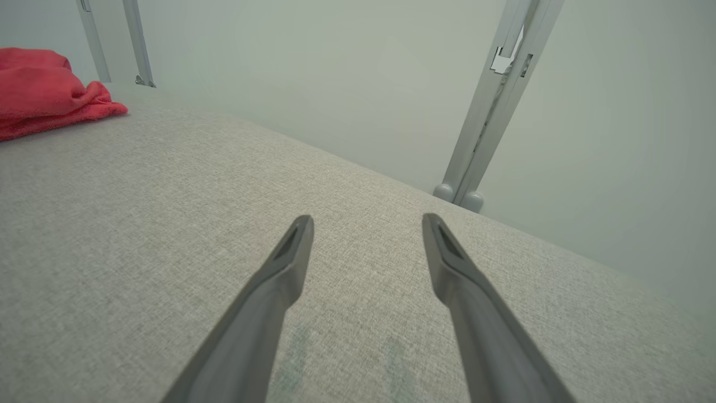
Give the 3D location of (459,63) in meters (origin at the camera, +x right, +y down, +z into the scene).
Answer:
(0.160, -0.214, 0.428)

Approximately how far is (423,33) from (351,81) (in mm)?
150

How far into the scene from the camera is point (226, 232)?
6.58 inches

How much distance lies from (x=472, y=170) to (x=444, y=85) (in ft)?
0.516

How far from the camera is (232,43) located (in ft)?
1.940

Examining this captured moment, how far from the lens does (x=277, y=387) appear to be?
0.343 ft

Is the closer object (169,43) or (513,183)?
(513,183)

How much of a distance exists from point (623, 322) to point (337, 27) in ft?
1.764

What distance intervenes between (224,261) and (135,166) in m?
0.131

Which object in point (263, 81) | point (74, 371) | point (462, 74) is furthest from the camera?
point (263, 81)

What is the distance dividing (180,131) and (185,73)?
556mm

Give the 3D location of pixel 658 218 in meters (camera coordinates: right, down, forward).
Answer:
(0.458, 0.028, 0.397)

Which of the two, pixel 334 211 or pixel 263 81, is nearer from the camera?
pixel 334 211

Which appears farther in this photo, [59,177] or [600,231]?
[600,231]

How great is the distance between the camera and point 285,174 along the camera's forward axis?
0.773 feet

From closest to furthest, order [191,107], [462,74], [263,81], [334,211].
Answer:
[334,211] → [191,107] → [462,74] → [263,81]

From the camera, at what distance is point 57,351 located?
0.331ft

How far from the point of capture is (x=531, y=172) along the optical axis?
0.454m

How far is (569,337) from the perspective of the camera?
148 millimetres

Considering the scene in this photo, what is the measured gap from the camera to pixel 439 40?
1.396ft

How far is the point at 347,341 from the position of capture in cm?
12.4

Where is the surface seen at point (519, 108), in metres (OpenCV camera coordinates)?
(0.252, -0.141, 0.422)

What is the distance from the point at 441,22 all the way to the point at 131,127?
1.412 feet
